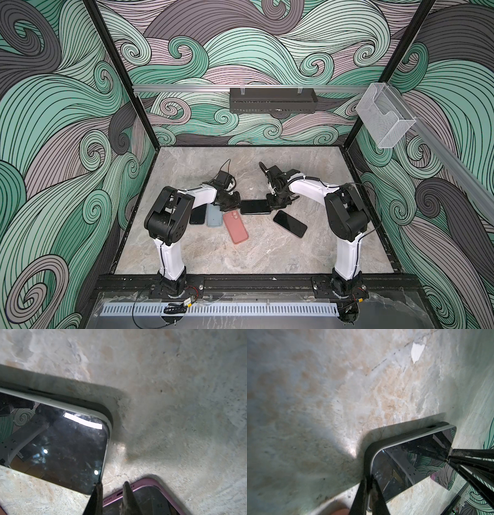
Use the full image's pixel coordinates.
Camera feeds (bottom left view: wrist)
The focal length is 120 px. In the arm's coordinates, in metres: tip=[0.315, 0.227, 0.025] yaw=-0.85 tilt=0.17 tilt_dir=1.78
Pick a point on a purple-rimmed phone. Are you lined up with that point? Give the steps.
Purple-rimmed phone: at (150, 500)
Where the gripper would land: (113, 468)
Gap right in the image: about 0.034 m
Gap up in the image: about -0.025 m
Image right, in the arm's axes = (cos(yaw), sin(yaw)) = (cos(-0.85), sin(-0.85)) = (0.660, -0.751)
Image up, in the arm's axes = (-sin(yaw), cos(yaw)) = (0.751, 0.660)
Move = gap right * image right + gap up * image up = 0.034 * (0.660, -0.751) + (-0.025) * (0.751, 0.660) = (0.004, -0.042) m
Goal = tip + move = (0.315, 0.227) + (0.004, -0.042) = (0.319, 0.185) m
Distance to move = sqrt(0.004^2 + (-0.042)^2) = 0.042 m
Lined up (within 0.02 m)? 0.042 >= 0.02, so no
